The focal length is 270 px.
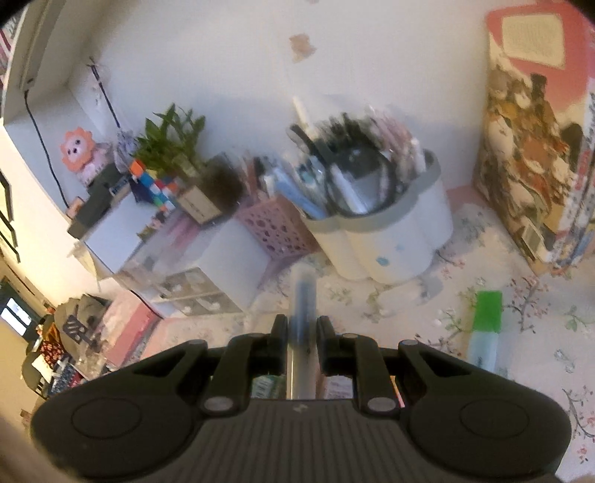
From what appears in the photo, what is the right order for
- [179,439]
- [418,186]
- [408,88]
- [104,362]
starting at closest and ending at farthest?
1. [179,439]
2. [418,186]
3. [408,88]
4. [104,362]

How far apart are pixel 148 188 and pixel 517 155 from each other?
0.479 m

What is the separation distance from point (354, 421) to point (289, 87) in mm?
338

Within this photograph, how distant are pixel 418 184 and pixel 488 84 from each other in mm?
166

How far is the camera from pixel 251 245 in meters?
0.399

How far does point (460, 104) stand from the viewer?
241 mm

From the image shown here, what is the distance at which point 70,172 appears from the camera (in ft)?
1.104

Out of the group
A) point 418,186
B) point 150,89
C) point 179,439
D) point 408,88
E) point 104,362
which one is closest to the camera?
point 179,439

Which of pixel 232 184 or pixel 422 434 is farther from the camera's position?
pixel 232 184

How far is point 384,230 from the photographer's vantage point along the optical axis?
22.0cm

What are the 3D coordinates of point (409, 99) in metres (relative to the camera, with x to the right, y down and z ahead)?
(0.125, -0.180, 0.260)

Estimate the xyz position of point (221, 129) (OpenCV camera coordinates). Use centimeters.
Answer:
(-11.1, -18.1, 35.1)

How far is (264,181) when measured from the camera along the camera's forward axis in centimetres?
33.1

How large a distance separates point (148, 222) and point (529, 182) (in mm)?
482

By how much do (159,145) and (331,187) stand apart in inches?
10.21

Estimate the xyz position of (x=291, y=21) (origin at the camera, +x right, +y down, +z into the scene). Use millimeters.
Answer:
(-9, -265, 226)

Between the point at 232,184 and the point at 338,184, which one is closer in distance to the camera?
the point at 338,184

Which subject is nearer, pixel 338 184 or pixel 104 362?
pixel 338 184

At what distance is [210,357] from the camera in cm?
8.2

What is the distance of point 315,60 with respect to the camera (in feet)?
0.842

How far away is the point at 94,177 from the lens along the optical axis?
1.121ft

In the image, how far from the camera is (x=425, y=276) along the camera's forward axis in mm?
252
